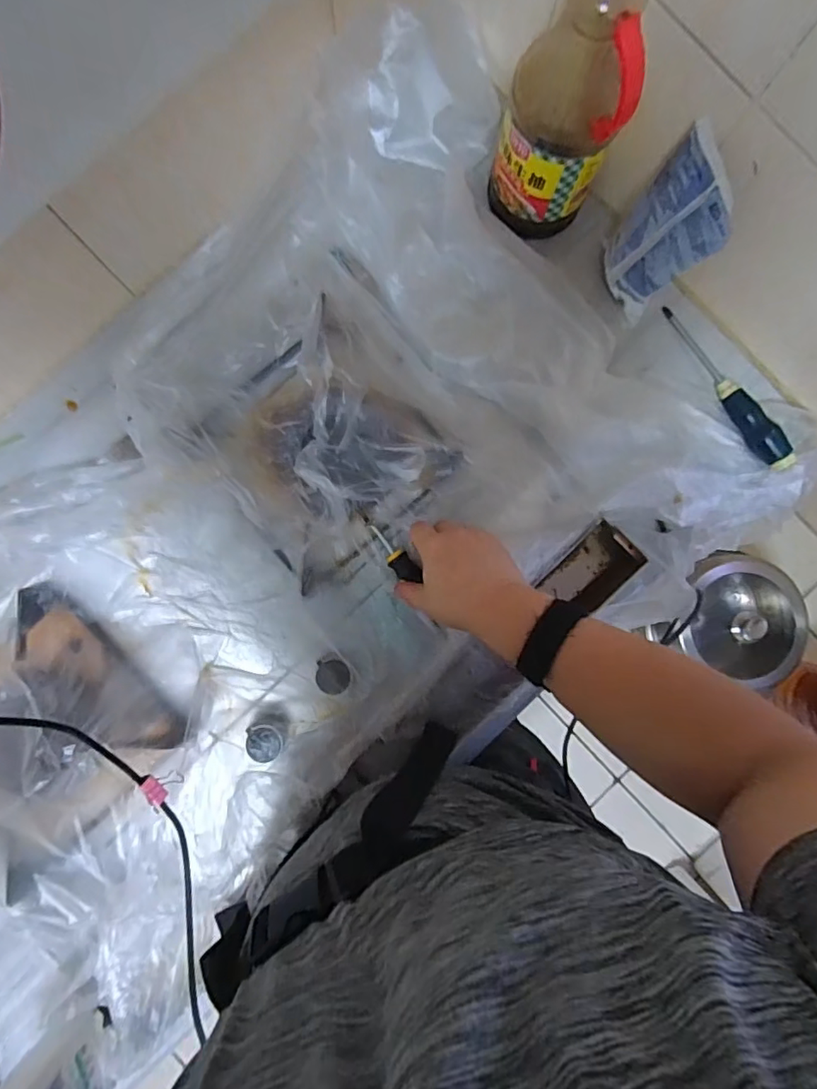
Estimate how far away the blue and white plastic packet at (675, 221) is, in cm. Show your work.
Endpoints: (721, 156), (615, 300)
Actual span ≈ 16.7 cm
Span in the image = sqrt((721 - 615)^2 + (300 - 156)^2) = 179 px
Focal length ≈ 550 px
Depth = focal length * actual span / span in the image = 550 * 16.7 / 179 = 51.3 cm
